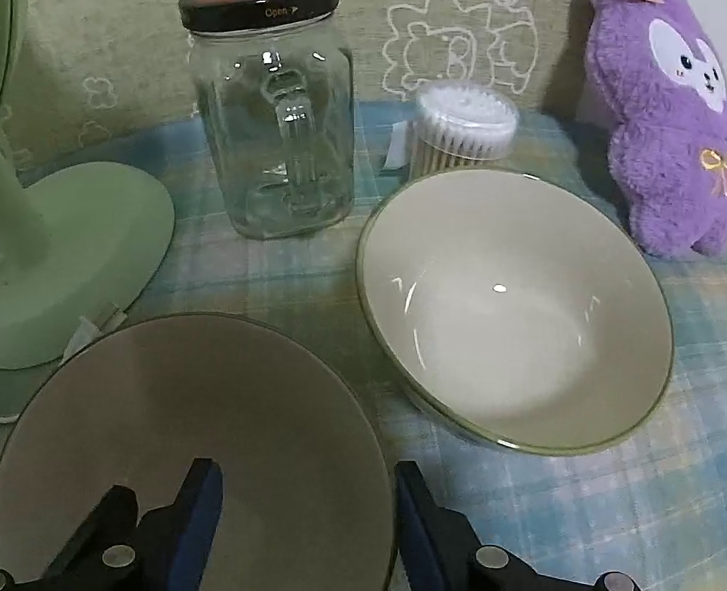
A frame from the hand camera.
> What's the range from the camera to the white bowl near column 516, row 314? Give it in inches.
Depth: 7.6in.
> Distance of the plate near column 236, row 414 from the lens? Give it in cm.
13.4cm from the camera.
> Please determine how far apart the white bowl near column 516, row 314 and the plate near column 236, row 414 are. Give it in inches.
Best guess: 5.0in.
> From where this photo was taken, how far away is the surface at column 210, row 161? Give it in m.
The surface at column 210, row 161 sits about 0.294m away.
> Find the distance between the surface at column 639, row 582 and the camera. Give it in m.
0.141m or so.
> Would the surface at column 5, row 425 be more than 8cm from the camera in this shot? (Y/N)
Y.
